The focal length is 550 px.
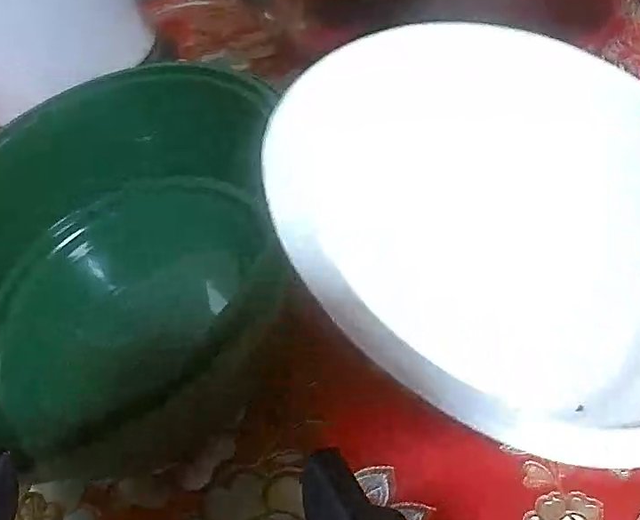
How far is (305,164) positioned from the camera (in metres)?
0.13

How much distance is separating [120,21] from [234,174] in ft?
0.48

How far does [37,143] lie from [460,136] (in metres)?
0.17

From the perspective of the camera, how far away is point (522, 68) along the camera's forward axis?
0.17 metres

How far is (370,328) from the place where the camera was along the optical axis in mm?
101

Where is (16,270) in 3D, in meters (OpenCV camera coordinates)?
(-0.133, 0.003, 0.216)

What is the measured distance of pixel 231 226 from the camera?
8.57 inches

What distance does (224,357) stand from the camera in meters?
0.12

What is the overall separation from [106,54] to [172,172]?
115mm

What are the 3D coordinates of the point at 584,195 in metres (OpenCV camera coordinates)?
(0.093, -0.024, 0.175)

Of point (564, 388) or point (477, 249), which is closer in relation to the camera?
point (564, 388)

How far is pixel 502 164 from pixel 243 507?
14.0cm

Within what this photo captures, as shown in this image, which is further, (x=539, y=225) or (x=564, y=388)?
(x=539, y=225)

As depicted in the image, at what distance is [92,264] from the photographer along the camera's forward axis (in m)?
0.22

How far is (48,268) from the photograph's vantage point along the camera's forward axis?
0.723ft

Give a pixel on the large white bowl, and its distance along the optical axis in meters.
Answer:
[514,245], 0.177 meters

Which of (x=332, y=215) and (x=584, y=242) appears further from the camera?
(x=584, y=242)

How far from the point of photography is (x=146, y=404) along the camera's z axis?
114mm
